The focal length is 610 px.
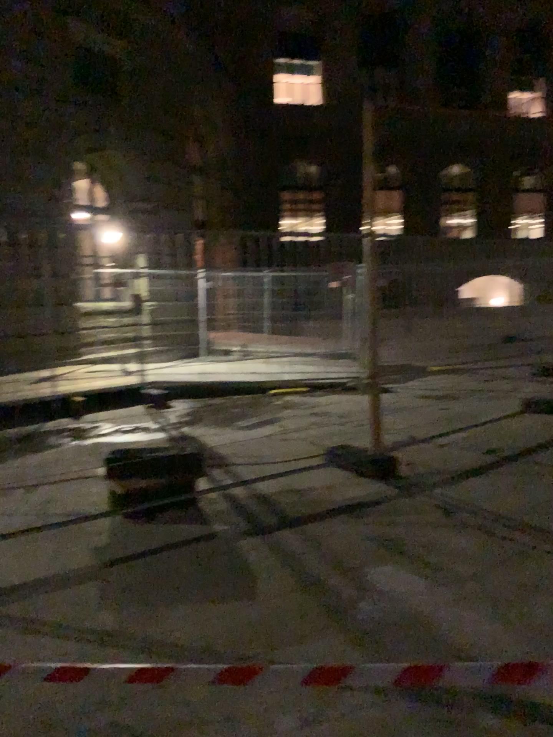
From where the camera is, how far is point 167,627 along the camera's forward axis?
2777 mm

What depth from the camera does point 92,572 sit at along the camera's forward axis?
3373 mm

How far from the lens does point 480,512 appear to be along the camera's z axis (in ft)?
13.3

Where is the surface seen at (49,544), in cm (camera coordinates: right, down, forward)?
(-140, 113, 379)

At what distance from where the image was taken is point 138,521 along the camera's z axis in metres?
4.12

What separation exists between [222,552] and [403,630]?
1.26 meters

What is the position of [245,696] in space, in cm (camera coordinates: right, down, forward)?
(-11, 120, 219)

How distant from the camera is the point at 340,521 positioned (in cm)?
404

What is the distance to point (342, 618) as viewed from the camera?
2807mm

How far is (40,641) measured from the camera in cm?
267

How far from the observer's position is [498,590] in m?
3.00

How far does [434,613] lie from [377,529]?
1055 millimetres

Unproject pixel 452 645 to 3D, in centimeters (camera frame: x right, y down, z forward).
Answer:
(74, 118, 255)

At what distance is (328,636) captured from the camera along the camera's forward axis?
2.66m

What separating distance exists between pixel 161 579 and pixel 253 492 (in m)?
1.48
